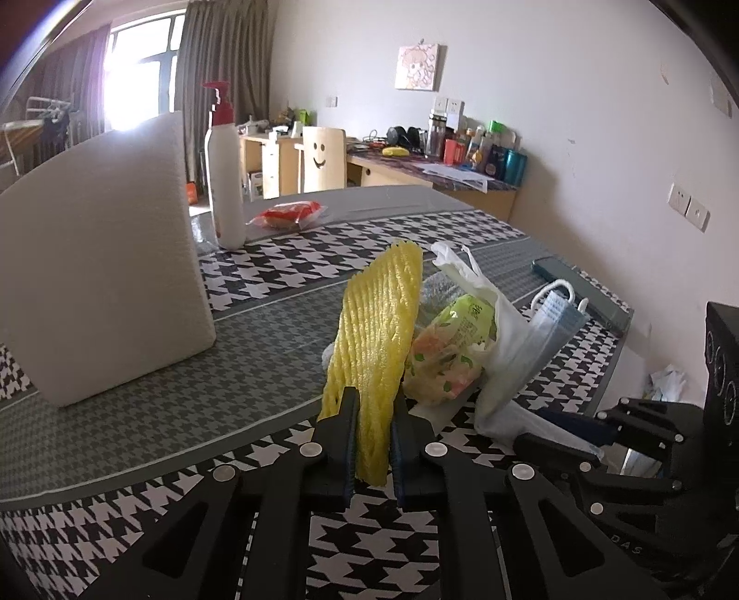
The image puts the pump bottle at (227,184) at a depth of 25.1 cm.
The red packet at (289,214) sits 33.6 cm from the camera.
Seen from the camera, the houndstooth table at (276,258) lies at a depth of 27.4 cm.
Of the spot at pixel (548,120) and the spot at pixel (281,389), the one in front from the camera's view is the spot at pixel (281,389).
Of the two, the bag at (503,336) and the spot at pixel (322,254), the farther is the spot at pixel (322,254).
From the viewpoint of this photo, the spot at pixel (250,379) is 16.2 cm away.
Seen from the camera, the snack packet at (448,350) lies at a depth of 14.4 cm.
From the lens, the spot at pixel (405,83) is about 116.4 cm away.
